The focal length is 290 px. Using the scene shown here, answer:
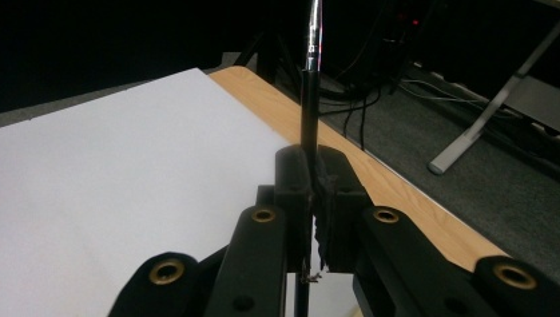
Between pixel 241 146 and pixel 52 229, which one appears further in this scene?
pixel 241 146

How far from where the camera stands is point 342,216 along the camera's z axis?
0.076m

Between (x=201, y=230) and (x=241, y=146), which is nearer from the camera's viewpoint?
(x=201, y=230)

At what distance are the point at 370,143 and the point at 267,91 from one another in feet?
3.396

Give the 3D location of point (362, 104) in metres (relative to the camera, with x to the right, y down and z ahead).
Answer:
(0.472, -0.305, 1.654)

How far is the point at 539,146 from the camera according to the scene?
1.536m

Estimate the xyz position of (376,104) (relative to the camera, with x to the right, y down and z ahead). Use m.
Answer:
(0.554, -0.308, 1.671)

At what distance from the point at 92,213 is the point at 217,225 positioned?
0.127 meters

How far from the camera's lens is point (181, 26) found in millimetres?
1073

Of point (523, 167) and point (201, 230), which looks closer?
point (201, 230)

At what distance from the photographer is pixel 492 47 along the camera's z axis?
1621 millimetres

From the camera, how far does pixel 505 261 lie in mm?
58

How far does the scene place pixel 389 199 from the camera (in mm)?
386

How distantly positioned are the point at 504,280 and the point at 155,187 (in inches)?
12.93

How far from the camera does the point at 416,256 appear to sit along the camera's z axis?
0.057m

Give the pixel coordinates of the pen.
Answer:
(308, 111)

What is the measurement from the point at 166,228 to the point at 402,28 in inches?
63.41

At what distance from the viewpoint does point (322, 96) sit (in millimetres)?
1638
